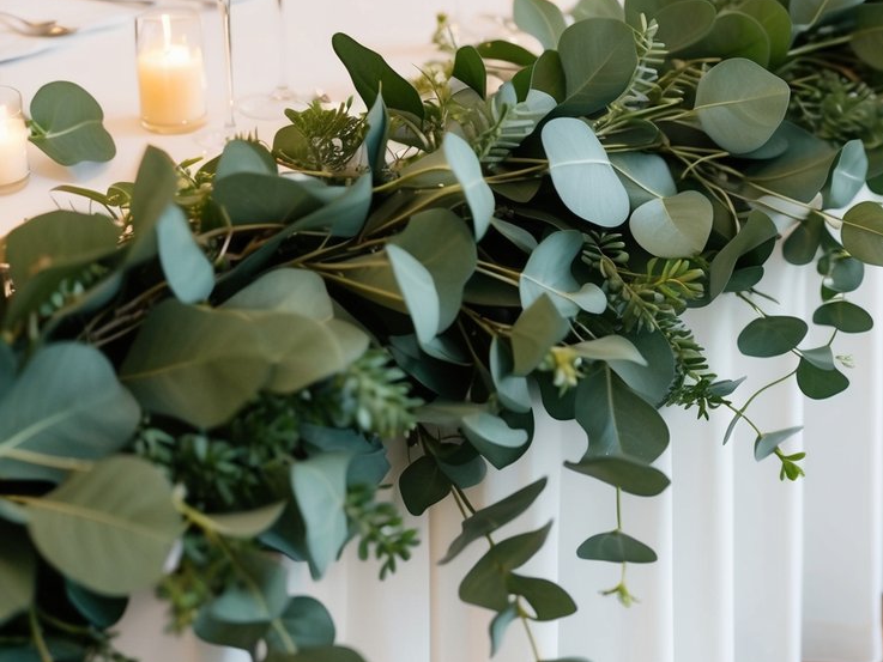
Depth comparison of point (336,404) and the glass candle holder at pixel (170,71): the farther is the glass candle holder at pixel (170,71).
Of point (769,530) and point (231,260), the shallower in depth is point (231,260).
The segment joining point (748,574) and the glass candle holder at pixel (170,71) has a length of 56 cm.
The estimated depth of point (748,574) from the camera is 181 cm.
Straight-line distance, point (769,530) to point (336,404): 63 cm.
